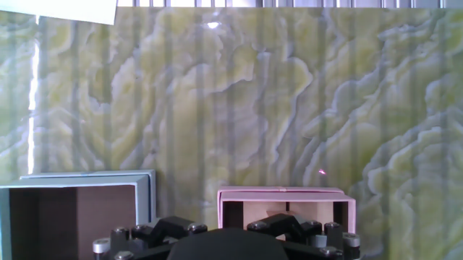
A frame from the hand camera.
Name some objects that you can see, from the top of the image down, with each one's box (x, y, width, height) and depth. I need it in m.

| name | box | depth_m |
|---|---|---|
| light blue box | [0, 170, 156, 90] | 0.377 |
| pink box | [218, 186, 138, 47] | 0.371 |

